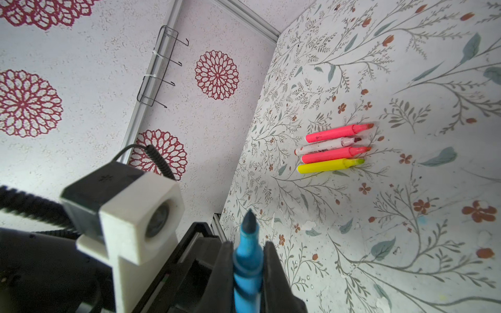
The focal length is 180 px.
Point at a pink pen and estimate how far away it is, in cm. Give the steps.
Pixel: (336, 132)
Edge pixels: (305, 139), (373, 126)
Apparent size = √((373 - 305)² + (139 - 126)²) = 69 px
Actual size ≈ 11.2 cm
Depth = focal length × actual size / apparent size = 180 × 11.2 / 69 = 29.2 cm
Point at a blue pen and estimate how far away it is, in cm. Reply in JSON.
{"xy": [248, 260], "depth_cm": 7.4}
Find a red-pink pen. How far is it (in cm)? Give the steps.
Pixel: (332, 154)
Edge pixels: (301, 158), (368, 150)
Apparent size = √((368 - 301)² + (158 - 150)²) = 67 px
Actual size ≈ 11.1 cm
Depth = focal length × actual size / apparent size = 180 × 11.1 / 67 = 29.8 cm
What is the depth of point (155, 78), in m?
0.570
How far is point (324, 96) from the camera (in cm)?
34.6
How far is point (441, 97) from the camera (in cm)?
18.6
